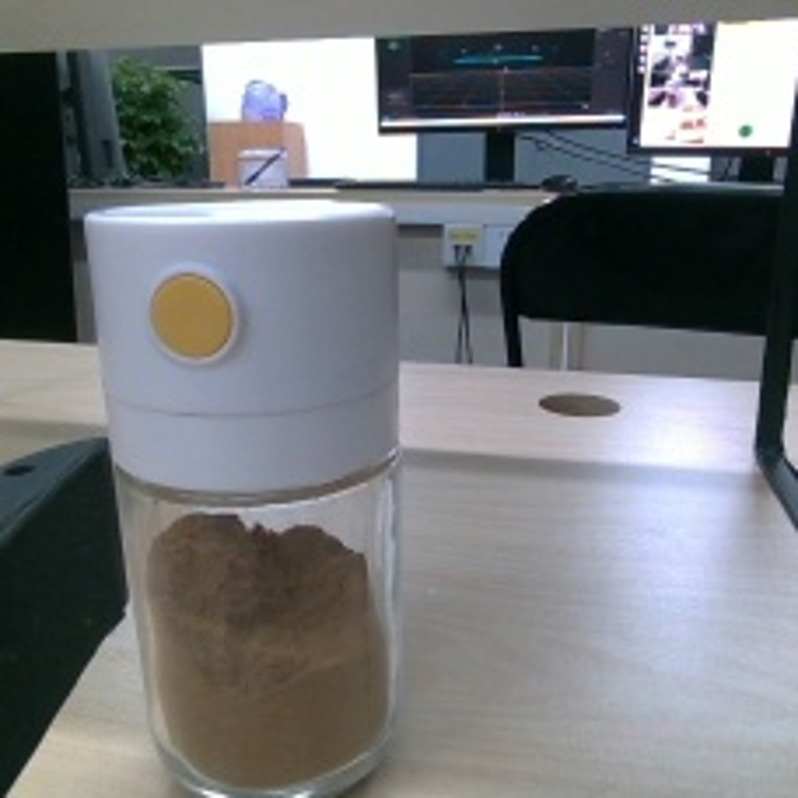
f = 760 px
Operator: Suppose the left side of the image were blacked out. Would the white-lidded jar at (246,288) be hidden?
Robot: Yes
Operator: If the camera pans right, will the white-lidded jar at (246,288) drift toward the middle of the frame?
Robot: No
